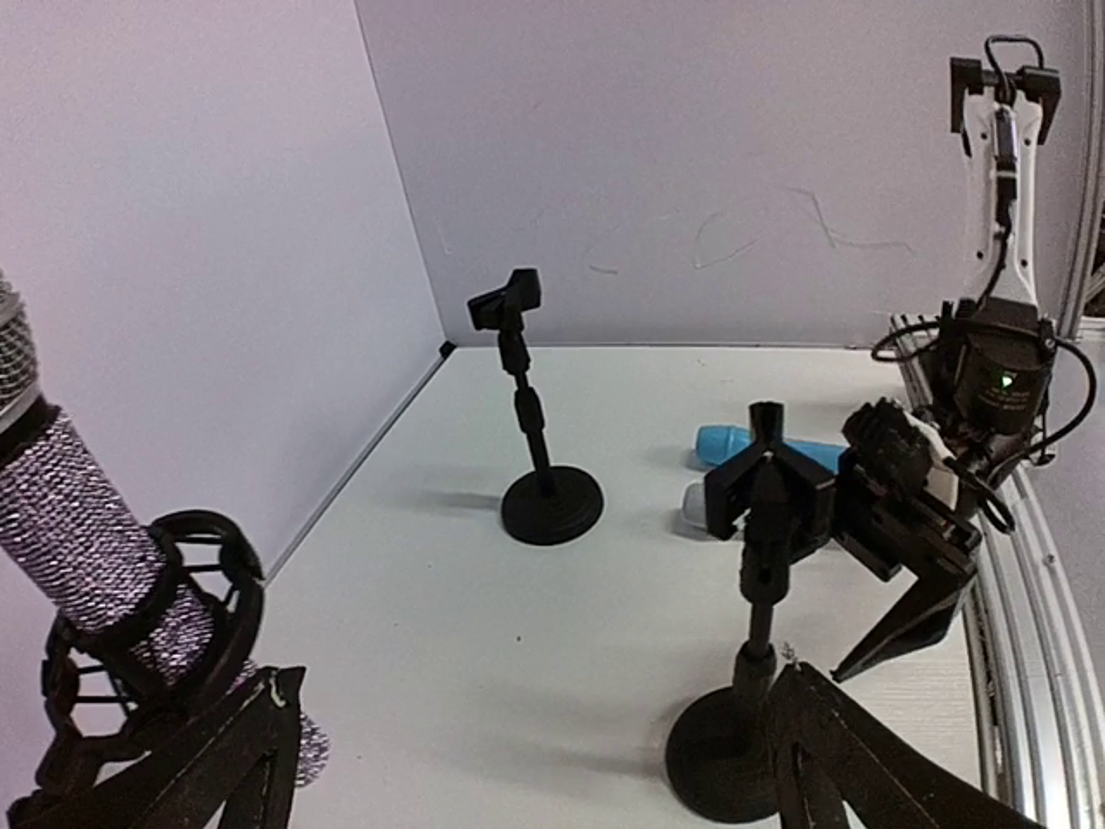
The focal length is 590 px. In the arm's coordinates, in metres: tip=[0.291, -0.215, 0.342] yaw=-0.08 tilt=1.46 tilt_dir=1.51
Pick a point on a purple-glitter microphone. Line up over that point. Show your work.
Purple-glitter microphone: pixel (71, 534)
Spot straight below the gripper: below the picture
Gap right in the picture ≈ -0.123 m
Gap up in the picture ≈ 0.034 m
Picture right, in the arm's axes = (cos(yaw), sin(yaw)) = (cos(-0.08), sin(-0.08)) = (0.997, -0.080)
Picture up, in the arm's axes = (-sin(yaw), cos(yaw)) = (0.080, 0.997)
Move = gap right × picture right + gap up × picture up = -0.123 × (0.997, -0.080) + 0.034 × (0.080, 0.997) = (-0.120, 0.044) m
Goal = tip + move = (0.291, -0.215) + (-0.120, 0.044) = (0.171, -0.171) m
Length of the move = √((-0.120)² + 0.044²) = 0.128 m
Lined up before moving (within 0.02 m)? 0.128 ≥ 0.02, so no
